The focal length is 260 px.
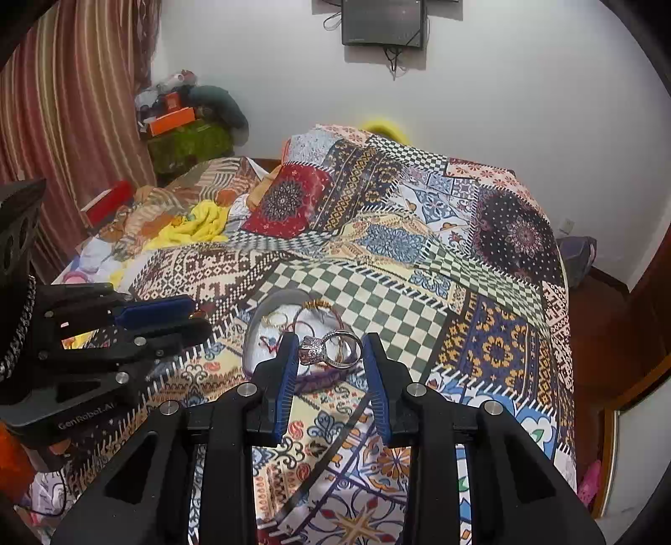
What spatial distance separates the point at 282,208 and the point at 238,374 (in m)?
0.45

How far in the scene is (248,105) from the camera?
1.37 meters

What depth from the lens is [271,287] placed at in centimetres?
29.8

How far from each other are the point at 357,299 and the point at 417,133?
1.25m

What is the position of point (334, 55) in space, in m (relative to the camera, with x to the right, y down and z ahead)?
(0.036, -1.172, 0.990)

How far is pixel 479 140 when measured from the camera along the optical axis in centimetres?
102.3

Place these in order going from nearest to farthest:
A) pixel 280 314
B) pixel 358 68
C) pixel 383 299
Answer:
pixel 280 314 < pixel 383 299 < pixel 358 68

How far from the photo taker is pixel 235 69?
1.19 meters

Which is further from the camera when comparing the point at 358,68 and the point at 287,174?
the point at 358,68

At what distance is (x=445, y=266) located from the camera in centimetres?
33.6

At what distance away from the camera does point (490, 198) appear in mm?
538

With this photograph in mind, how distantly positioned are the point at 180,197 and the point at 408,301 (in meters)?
0.99

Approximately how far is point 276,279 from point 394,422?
0.26 metres

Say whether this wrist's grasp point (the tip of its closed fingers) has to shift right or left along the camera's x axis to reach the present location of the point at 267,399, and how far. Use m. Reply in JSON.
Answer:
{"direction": "left", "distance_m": 0.020}

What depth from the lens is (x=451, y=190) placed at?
1.953 feet

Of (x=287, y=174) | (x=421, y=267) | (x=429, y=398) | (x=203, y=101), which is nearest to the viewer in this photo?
(x=429, y=398)

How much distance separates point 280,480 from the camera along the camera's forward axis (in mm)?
150

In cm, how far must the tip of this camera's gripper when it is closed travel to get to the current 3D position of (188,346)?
8.4

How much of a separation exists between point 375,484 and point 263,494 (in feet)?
0.28

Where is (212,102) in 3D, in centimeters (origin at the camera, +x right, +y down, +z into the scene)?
(-70.2, -107.7, 120.7)

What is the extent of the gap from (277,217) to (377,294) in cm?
37.6

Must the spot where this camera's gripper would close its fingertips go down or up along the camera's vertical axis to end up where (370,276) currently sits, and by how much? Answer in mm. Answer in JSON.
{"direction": "up", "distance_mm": 37}

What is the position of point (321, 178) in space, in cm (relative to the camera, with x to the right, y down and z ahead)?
(-1.2, -23.1, 57.7)

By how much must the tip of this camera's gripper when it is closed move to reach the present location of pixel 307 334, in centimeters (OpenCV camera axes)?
(-1.9, 1.6, 10.4)

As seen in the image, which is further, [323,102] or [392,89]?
[323,102]

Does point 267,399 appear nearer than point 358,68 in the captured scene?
Yes

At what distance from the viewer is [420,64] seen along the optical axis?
875 mm
